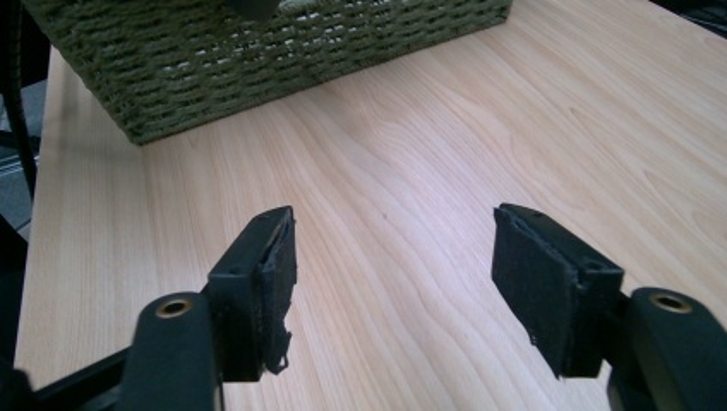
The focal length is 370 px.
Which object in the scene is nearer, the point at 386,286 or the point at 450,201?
the point at 386,286

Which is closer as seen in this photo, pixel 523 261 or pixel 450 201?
pixel 523 261

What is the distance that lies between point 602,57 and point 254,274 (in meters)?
0.392

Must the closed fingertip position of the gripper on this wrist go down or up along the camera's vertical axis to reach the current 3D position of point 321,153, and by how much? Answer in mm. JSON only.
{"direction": "up", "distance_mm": 50}

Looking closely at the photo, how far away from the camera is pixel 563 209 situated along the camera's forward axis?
248 millimetres

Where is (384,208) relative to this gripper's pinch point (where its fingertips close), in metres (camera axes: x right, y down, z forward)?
(0.007, -0.007, 0.146)

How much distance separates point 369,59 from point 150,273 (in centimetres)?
25.5

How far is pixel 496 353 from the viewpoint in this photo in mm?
199

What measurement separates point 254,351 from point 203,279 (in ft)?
0.605

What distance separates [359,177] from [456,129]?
9.1 cm

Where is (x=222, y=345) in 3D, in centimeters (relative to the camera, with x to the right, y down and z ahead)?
(-2.5, 2.5, 6.7)

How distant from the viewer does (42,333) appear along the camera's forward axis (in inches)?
8.73

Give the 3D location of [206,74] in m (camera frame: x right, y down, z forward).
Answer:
(-0.123, -0.105, 0.294)

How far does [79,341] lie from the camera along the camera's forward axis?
21.7cm

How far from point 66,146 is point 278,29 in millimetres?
209

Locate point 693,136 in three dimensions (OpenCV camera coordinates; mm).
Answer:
(249, -53, 277)

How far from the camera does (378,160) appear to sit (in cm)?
28.5

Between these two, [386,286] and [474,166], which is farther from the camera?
[474,166]

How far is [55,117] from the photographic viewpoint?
341 mm

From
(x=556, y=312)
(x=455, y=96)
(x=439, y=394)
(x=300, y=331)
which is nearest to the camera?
(x=556, y=312)

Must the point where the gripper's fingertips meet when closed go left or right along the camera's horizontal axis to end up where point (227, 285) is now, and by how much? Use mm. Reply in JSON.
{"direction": "left", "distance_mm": 33}

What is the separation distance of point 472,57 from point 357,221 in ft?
0.695

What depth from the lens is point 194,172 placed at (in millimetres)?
290

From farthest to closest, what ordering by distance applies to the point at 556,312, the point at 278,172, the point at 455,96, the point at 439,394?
the point at 455,96 > the point at 278,172 > the point at 439,394 > the point at 556,312

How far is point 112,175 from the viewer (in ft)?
0.963

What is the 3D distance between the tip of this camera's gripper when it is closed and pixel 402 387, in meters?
0.118

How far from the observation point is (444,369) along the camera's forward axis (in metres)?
0.196
